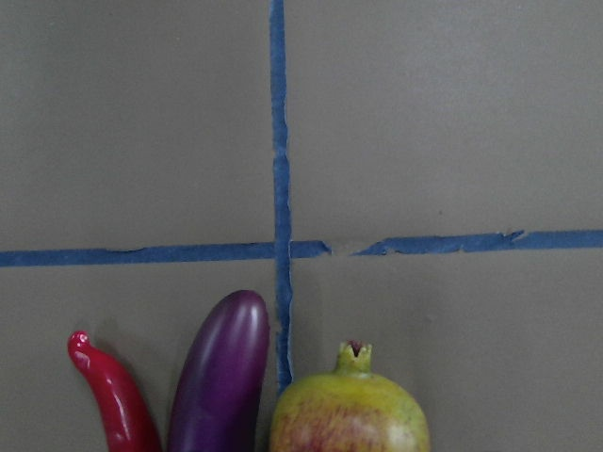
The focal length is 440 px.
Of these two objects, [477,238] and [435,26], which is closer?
[477,238]

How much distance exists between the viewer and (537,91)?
0.850ft

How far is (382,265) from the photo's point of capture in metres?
0.249

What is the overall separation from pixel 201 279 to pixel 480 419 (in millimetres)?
171

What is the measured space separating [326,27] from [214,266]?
168mm

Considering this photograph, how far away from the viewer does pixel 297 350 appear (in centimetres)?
24.5

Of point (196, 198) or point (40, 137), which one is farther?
point (40, 137)

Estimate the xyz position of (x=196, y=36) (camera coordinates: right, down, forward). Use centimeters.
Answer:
(-7.1, -12.6, 29.2)

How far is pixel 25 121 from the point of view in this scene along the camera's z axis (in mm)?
293

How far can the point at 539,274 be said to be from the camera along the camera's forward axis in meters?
0.239

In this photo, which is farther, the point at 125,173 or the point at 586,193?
the point at 125,173

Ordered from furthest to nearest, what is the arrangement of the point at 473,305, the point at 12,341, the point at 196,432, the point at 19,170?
1. the point at 19,170
2. the point at 12,341
3. the point at 473,305
4. the point at 196,432

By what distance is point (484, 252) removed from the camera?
24.5 cm

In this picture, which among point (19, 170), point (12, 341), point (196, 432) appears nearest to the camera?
point (196, 432)

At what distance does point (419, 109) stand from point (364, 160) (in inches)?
1.82

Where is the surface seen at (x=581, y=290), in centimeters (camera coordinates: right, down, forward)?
(15.1, 3.6, 23.6)

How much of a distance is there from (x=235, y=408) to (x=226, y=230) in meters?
0.101

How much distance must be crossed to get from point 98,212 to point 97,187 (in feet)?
0.053

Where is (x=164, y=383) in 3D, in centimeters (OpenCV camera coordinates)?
(-7.9, 9.1, 24.8)

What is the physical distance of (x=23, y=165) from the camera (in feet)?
0.939

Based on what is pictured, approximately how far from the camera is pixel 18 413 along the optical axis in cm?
25.4

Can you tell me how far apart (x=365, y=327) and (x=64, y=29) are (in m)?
0.287

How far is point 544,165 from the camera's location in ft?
0.821
